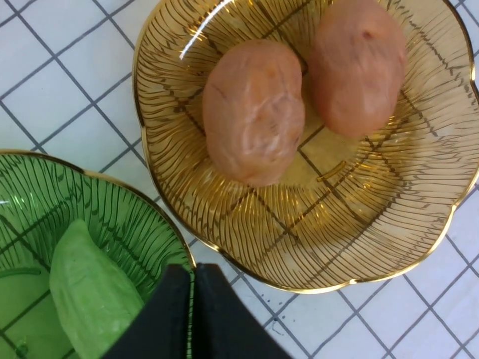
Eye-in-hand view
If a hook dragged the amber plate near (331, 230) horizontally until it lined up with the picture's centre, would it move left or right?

left

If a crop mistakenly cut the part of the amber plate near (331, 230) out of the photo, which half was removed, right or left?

right

